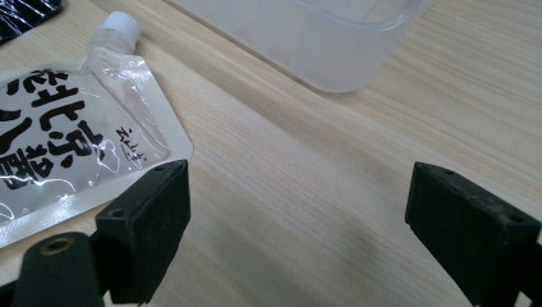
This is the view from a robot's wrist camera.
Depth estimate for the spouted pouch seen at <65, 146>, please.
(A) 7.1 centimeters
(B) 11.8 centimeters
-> B
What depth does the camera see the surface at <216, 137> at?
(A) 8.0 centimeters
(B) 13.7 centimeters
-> B
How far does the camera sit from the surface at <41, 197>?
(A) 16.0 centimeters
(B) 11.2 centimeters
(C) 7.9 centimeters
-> B
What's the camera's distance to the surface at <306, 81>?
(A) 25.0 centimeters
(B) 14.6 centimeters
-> B
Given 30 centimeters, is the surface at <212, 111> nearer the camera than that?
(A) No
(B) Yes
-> B
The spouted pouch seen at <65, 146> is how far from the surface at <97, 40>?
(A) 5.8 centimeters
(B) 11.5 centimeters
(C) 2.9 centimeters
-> A
